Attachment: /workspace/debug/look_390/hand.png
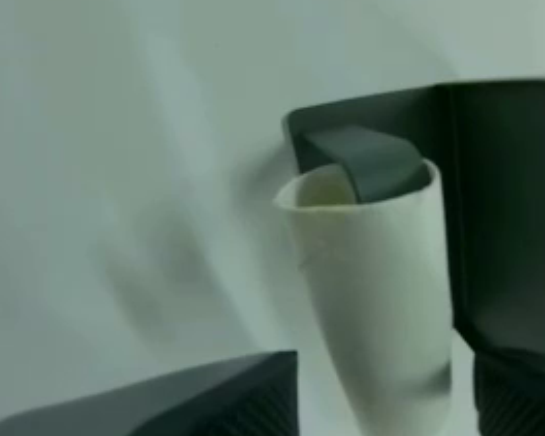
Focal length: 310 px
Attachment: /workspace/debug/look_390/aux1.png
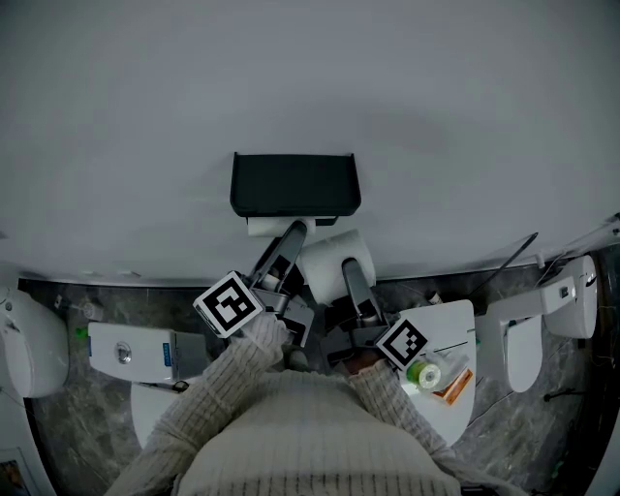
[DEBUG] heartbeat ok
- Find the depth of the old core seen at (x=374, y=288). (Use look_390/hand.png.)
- 2.7 in
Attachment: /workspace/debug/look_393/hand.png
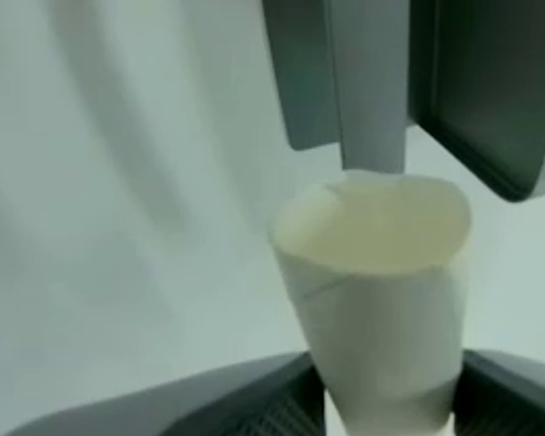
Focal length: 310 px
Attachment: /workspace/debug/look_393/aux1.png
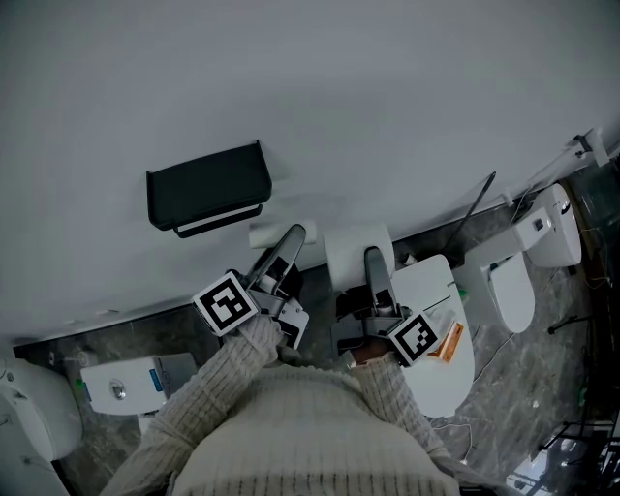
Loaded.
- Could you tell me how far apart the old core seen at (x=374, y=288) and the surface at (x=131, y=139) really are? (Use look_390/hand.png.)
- 4.9 in
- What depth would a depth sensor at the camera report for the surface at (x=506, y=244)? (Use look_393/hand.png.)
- 8.4 in
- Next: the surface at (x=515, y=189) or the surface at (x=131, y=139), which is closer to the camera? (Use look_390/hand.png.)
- The surface at (x=515, y=189)
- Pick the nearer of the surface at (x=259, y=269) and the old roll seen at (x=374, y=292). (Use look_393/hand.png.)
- The old roll seen at (x=374, y=292)
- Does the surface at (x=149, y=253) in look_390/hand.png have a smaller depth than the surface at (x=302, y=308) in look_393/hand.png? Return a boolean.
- False
